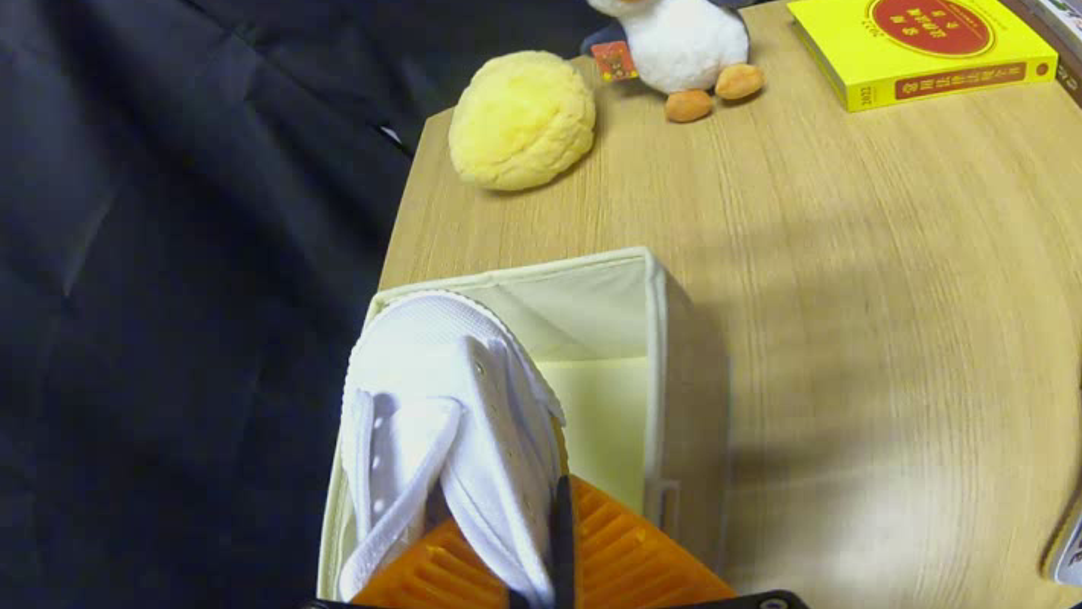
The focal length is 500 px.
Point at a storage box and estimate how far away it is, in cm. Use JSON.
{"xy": [594, 309], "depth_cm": 28.6}
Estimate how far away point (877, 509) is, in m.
0.235
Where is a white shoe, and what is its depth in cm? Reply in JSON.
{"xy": [458, 439], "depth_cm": 12.1}
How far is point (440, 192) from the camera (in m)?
0.634
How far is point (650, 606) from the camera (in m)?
0.075
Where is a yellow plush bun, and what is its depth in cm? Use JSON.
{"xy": [527, 111], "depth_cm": 44.9}
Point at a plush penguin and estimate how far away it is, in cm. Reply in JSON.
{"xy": [682, 28], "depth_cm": 39.7}
